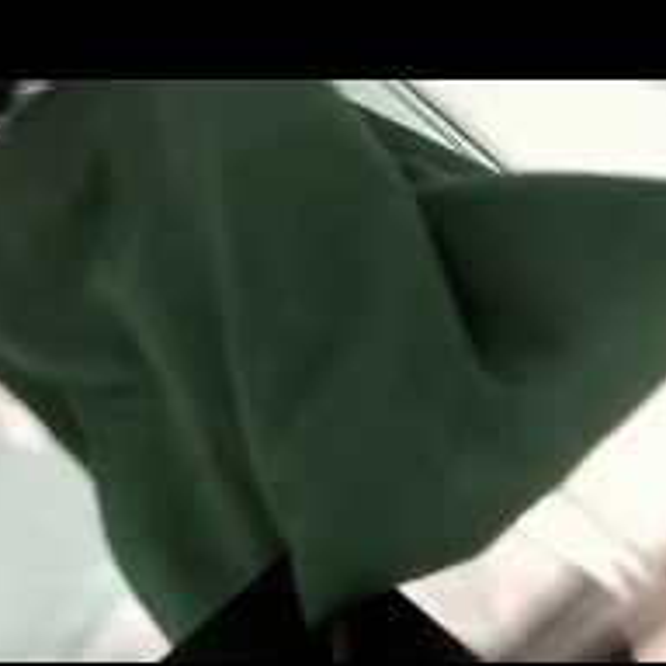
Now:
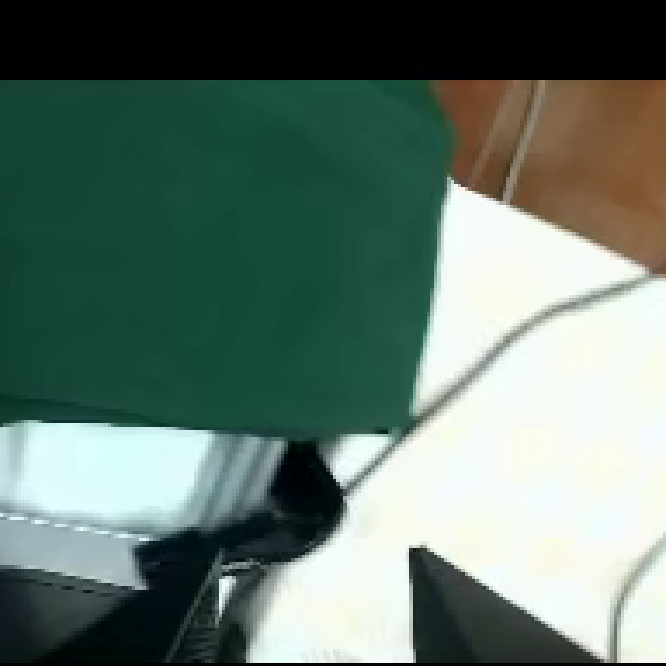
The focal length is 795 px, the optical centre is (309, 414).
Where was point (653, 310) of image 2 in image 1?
out of view
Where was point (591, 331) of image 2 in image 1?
out of view
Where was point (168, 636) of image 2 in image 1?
on the gripper
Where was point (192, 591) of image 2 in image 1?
on the gripper
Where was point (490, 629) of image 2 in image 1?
on the gripper
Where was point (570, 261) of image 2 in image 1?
out of view
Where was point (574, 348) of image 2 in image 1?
out of view
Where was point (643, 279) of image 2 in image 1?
out of view
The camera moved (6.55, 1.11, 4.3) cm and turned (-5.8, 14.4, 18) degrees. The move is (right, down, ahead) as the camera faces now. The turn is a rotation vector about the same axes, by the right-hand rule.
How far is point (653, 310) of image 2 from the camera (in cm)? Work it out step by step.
Match in image 1: out of view, so can't triangulate
Depth by eye ~ 52.8 cm
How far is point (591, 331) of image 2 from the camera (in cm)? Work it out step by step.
Match in image 1: out of view, so can't triangulate
Depth by eye ~ 51.2 cm
